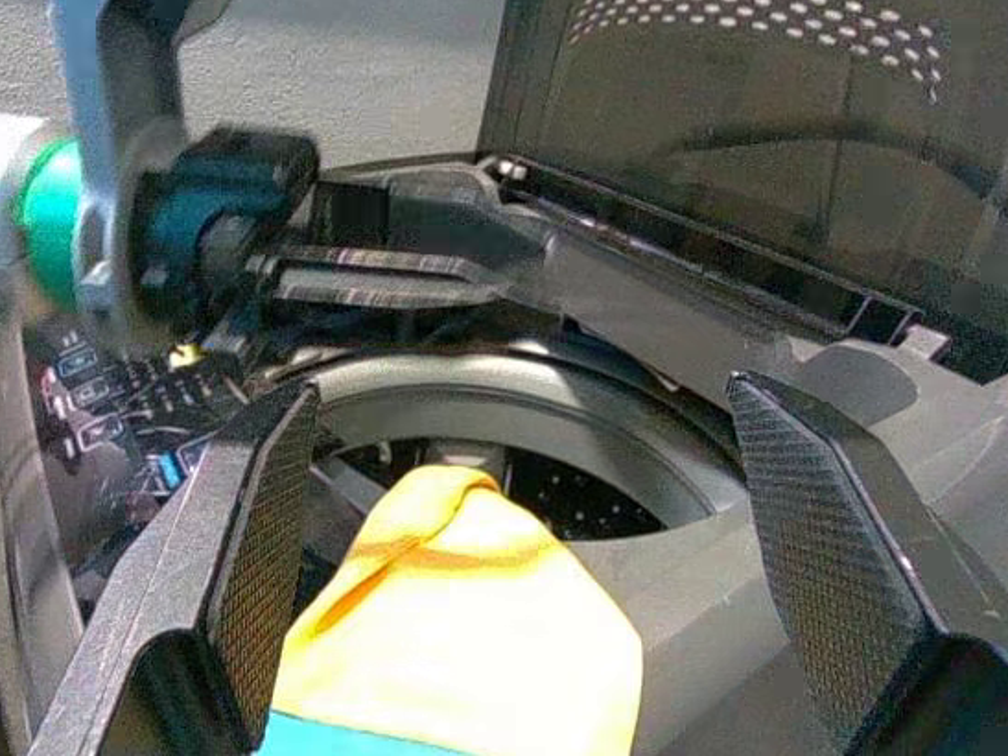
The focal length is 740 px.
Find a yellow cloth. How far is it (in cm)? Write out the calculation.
Position in the image: (450, 609)
Endpoints: (304, 610), (620, 610)
Apparent span = 620 − 304 = 316 px
Actual span ≈ 8.4 cm
Depth = focal length × actual span ÷ apparent span = 740 × 8.4 ÷ 316 = 19.7 cm
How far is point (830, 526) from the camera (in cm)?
8.2
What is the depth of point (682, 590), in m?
0.205
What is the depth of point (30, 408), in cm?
36.7
